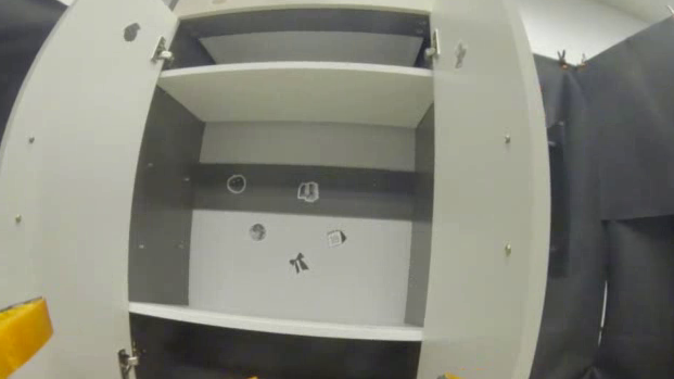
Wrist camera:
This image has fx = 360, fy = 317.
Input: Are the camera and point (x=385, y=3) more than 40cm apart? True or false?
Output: True
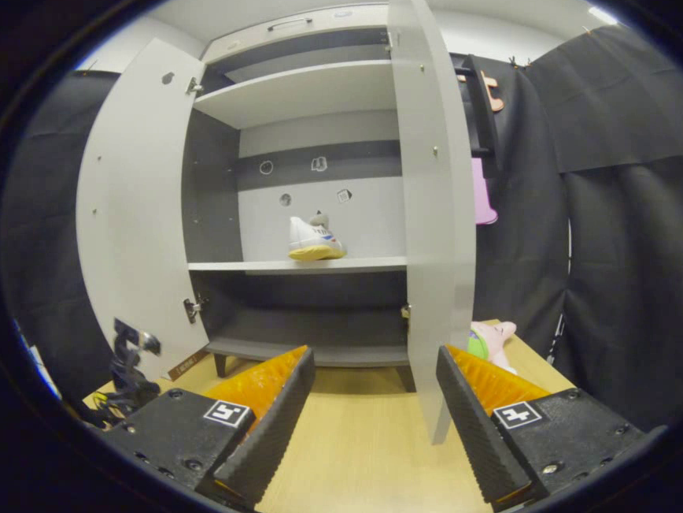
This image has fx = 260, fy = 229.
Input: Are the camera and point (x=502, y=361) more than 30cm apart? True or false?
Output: True
